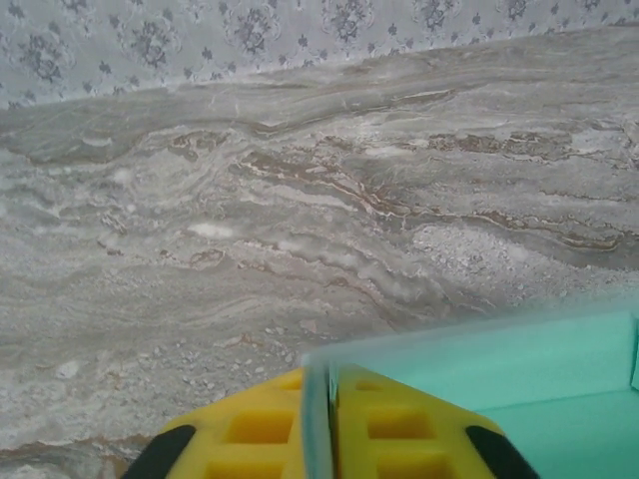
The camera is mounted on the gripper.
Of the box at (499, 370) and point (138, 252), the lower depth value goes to the box at (499, 370).
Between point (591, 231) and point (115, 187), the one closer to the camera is point (591, 231).
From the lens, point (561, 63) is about 437 millimeters away.
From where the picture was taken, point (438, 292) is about 225 millimeters away.
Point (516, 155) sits 317 millimeters from the camera.
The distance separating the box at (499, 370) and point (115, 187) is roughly 297 millimeters.
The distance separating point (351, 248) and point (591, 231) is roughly 157 millimeters.
